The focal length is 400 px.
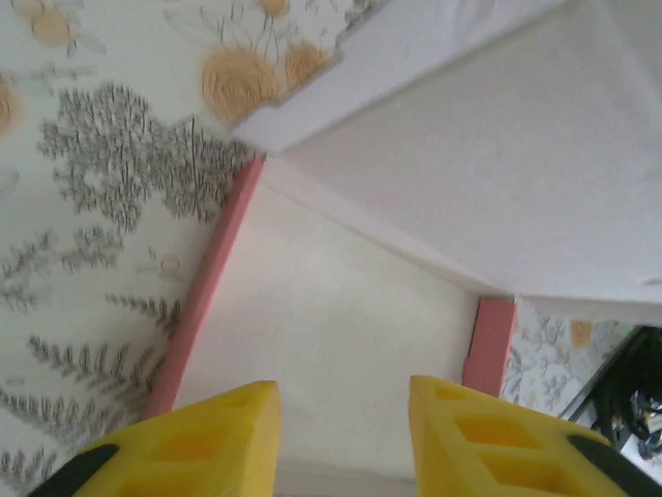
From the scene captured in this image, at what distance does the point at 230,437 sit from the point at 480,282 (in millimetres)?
223

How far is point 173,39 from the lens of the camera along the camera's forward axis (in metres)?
0.180

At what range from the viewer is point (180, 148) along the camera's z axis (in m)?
0.181

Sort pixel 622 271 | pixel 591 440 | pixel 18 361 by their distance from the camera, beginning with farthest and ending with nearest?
1. pixel 622 271
2. pixel 18 361
3. pixel 591 440

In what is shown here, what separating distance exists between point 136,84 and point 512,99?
0.152 meters

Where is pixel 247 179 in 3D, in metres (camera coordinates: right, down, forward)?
(-0.038, -0.030, 0.175)

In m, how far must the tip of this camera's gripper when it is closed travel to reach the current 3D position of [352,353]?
0.138

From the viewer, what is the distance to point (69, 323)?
0.511ft

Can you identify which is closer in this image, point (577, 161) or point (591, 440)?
point (591, 440)

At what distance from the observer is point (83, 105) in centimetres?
16.0

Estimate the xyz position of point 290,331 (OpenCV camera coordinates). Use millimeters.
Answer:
(-23, 43, 208)

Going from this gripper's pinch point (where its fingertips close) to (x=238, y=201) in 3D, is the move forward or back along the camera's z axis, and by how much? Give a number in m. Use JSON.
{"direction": "forward", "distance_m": 0.077}

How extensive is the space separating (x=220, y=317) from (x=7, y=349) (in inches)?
3.10

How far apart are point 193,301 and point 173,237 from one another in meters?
0.031

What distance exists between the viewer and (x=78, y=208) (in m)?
0.158

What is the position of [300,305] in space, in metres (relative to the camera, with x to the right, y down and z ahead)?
(-0.018, 0.030, 0.212)

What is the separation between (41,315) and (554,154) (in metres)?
0.185

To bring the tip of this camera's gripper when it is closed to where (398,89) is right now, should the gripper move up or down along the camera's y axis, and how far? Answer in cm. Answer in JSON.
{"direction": "up", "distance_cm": 7.6}

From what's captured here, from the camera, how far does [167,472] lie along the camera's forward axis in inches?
2.35

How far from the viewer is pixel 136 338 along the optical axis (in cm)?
16.8

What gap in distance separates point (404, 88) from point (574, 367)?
362 mm

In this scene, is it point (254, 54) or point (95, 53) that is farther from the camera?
point (254, 54)

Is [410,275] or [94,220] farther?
[410,275]

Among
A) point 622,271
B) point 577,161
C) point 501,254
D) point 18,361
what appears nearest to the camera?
point 577,161

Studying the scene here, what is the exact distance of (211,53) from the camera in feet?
0.623

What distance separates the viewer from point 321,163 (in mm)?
168

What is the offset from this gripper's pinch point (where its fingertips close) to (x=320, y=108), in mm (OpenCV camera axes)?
(-6, -79, 33)
